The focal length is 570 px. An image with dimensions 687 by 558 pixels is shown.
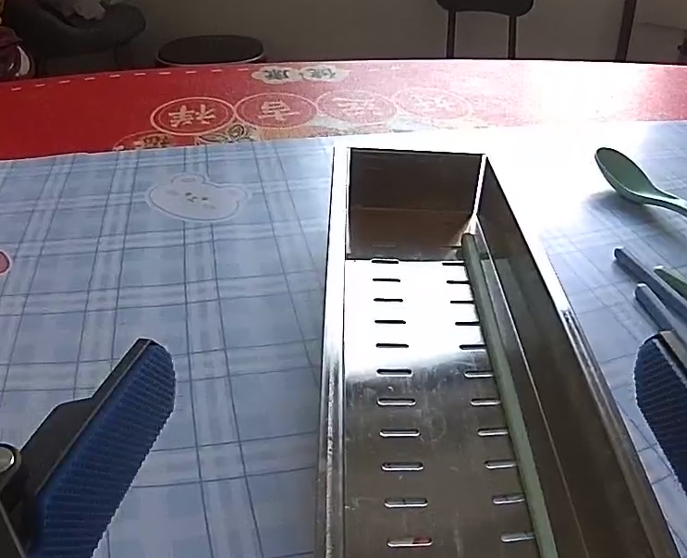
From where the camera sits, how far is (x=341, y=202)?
0.271 m

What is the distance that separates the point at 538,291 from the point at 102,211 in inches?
10.09

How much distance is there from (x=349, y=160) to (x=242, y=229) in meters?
0.073

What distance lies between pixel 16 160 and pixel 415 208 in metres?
0.299

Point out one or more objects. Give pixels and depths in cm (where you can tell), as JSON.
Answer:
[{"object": "long steel utensil tray", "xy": [351, 394]}, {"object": "stool", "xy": [485, 6], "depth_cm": 121.2}]

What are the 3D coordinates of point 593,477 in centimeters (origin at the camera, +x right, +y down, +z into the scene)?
(8.2, 7.1, 17.3)

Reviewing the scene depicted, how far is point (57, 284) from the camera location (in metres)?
0.272

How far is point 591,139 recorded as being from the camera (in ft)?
1.479

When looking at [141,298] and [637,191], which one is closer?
[141,298]

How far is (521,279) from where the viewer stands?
0.254 metres

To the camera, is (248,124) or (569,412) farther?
(248,124)

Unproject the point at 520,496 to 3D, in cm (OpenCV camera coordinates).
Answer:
(6.0, 8.0, 18.8)

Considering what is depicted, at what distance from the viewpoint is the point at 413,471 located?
7.82 inches

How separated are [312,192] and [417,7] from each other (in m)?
1.096

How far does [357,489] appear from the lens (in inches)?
7.57

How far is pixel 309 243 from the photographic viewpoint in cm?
31.3

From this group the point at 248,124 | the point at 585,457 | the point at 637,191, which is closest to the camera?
the point at 585,457

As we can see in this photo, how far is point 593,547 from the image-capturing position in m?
0.164
